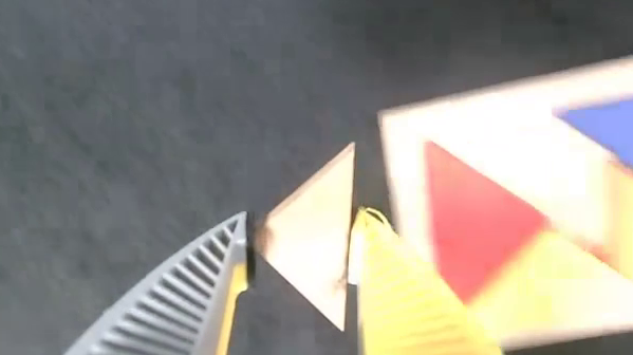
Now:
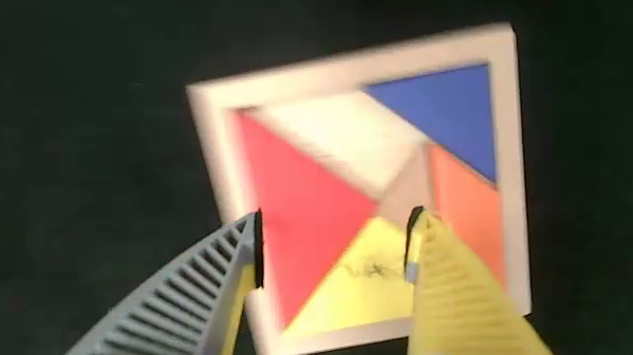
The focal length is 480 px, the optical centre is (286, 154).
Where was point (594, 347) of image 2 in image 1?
out of view
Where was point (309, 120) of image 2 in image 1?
[488, 141]
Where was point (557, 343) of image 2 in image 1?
out of view
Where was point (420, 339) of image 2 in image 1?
on the gripper
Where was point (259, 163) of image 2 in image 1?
[437, 182]
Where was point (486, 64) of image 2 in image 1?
out of view
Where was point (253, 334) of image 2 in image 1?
hidden
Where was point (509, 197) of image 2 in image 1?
out of view
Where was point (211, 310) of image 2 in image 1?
on the gripper
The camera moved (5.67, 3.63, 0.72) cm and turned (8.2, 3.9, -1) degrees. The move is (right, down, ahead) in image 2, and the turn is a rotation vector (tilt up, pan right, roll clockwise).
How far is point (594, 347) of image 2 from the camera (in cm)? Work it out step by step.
Match in image 1: out of view, so can't triangulate
Depth ≈ 21.3 cm
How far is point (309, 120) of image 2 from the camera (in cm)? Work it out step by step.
Match in image 1: (488, 141)
Lens distortion: small
Without the rotation = (488, 141) rotated by (-8.2, -3.9, 1) degrees = (451, 213)
Shift in x = 451 − 309 = 142 px
Pixels from centre = 451 − 286 = 165 px
Depth = (focal length × move right − pixels from centre × move ahead) / shift = (480 × 5.67 − 165 × 0.72) / 142 = (2721.6 − 118.8) / 142 = 2602.8 / 142 = 18.3 cm
